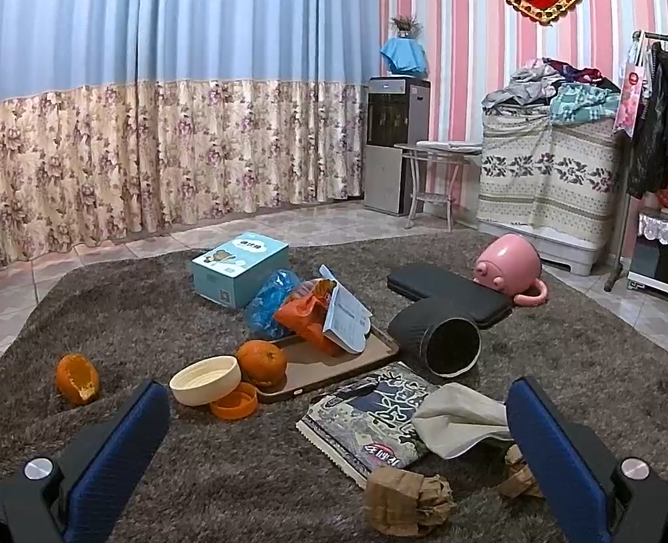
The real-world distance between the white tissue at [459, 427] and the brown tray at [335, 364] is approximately 14.6 cm.
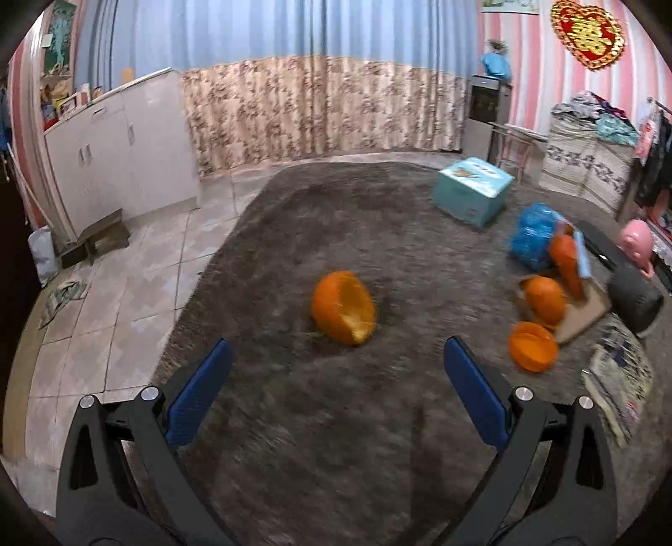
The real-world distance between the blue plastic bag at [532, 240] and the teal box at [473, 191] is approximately 8.9 cm.
